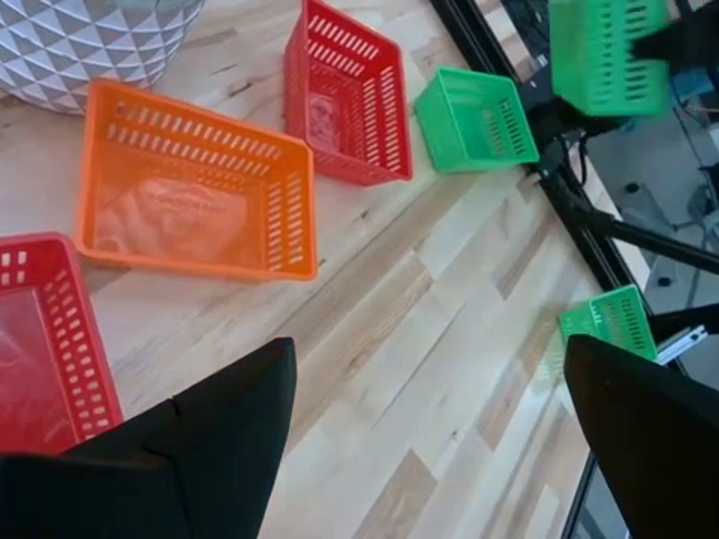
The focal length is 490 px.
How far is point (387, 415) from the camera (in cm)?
43.9
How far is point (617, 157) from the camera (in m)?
3.018
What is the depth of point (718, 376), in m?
3.210
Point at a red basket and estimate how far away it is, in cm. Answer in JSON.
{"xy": [346, 114], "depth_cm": 50.9}
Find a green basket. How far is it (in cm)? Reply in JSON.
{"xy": [469, 113], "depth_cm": 63.5}
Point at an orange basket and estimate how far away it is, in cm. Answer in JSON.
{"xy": [196, 195], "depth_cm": 37.4}
